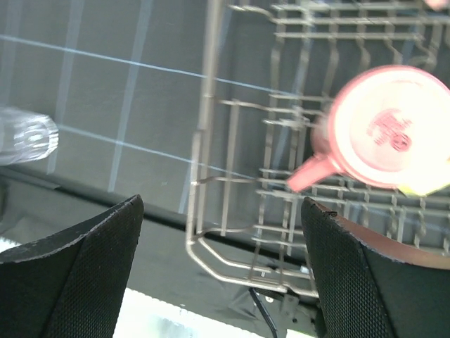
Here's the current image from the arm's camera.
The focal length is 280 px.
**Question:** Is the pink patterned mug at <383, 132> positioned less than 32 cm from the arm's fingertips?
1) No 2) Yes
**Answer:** 2

